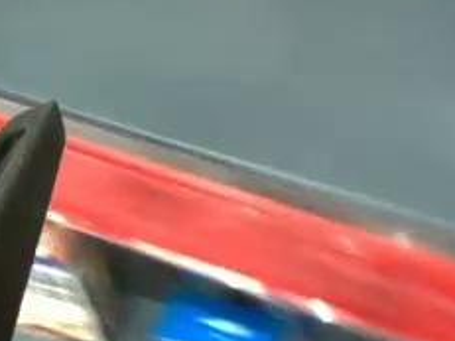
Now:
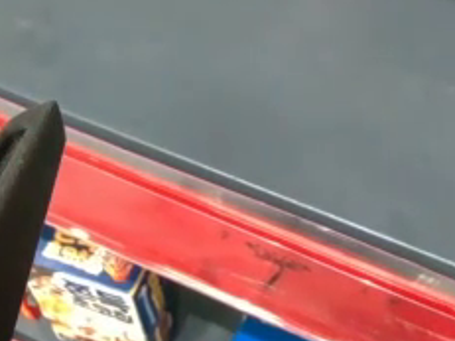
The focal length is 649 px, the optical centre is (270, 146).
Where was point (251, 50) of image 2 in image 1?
[156, 16]
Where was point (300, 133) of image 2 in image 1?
[201, 89]
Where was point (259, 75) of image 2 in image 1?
[163, 39]
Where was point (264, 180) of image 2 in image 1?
[166, 133]
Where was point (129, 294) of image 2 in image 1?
[75, 275]
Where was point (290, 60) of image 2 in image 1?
[193, 23]
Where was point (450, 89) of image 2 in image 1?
[345, 43]
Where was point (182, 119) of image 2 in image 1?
[87, 82]
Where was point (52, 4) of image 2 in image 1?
out of view
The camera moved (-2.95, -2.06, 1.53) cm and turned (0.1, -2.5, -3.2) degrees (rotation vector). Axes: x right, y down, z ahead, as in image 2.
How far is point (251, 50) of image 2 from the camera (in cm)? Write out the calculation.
Same point in image 1: (156, 16)
Lens distortion: small
Without the rotation = (156, 16) rotated by (-0.1, 2.5, 3.2) degrees = (192, 13)
Disparity in x = 192 - 251 = -59 px
Pixels from centre = 192 - 270 = -78 px
Depth = (focal length × move right - pixels from centre × move ahead) / disparity = (649 × (-2.95) - (-78) × 1.53) / (-59) = (-1914.55 - (-119.34)) / (-59) = -1795.21 / (-59) = 30.4 cm
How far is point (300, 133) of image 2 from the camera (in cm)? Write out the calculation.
Same point in image 1: (201, 89)
Lens distortion: small
Without the rotation = (201, 89) rotated by (-0.1, 2.5, 3.2) degrees = (233, 87)
Disparity in x = 233 - 300 = -67 px
Pixels from centre = 233 - 270 = -37 px
Depth = (focal length × move right - pixels from centre × move ahead) / disparity = (649 × (-2.95) - (-37) × 1.53) / (-67) = (-1914.55 - (-56.61)) / (-67) = -1857.94 / (-67) = 27.7 cm
